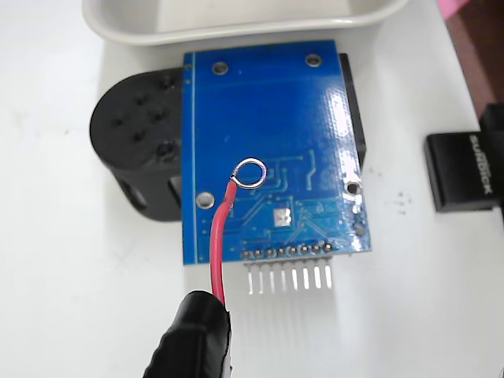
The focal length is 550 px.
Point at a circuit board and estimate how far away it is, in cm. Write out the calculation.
Position in the image: (270, 104)
Edge pixels: (182, 161), (354, 145)
Size in pixels = √((354 − 182)² + (161 − 145)²) = 173 px
Real size ≈ 8.5 cm
Depth = focal length × real size ÷ size in pixels = 550 × 8.5 ÷ 173 = 27.0 cm
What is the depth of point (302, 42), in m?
0.297
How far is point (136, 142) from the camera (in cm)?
27.9
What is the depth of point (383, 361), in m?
0.292
